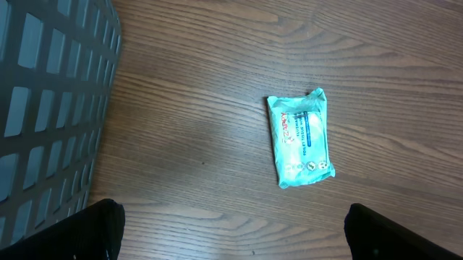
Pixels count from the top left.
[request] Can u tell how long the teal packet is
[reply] Maybe 12.0 cm.
